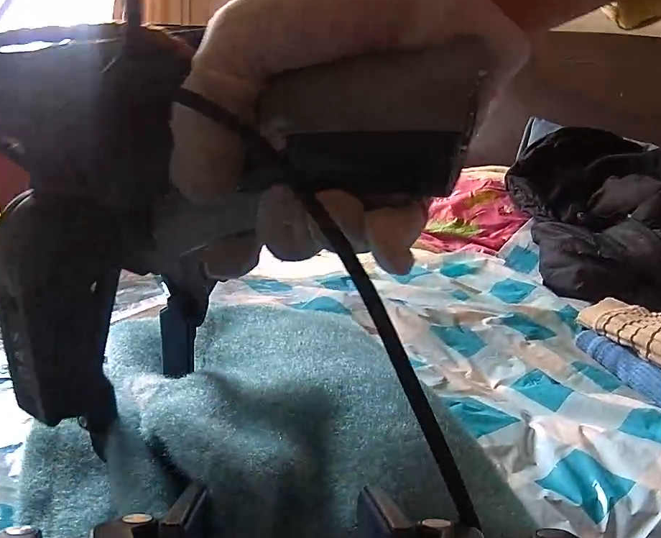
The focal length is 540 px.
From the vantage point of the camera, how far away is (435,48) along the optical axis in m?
0.133

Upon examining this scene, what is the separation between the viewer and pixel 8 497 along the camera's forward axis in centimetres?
23.4

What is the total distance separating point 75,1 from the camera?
198.1 cm

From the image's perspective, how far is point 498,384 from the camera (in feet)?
1.531

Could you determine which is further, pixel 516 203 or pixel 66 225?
pixel 516 203

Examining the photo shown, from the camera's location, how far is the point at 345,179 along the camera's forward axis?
0.490 feet

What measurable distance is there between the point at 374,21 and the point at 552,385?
1.339 feet

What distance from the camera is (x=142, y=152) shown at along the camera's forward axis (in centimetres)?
15.1

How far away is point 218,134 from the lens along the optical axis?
14.2 centimetres

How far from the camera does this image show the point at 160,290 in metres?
0.562

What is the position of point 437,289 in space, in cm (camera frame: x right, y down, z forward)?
(14.2, 2.5, 70.6)

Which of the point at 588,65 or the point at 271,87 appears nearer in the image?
the point at 271,87

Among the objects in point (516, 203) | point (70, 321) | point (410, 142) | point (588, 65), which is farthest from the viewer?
point (588, 65)

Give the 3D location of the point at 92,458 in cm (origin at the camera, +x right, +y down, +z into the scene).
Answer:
(-11.6, 8.9, 23.0)

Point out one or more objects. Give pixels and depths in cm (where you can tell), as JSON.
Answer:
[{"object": "black jacket", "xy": [643, 217], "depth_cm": 78.1}, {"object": "fuzzy teal sweater", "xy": [284, 390]}, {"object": "checked plastic sheet", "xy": [607, 447], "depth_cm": 33.7}]

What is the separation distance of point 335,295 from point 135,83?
18.86 inches

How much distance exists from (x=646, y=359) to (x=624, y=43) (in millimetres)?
982

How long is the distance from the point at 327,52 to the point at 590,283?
710 millimetres
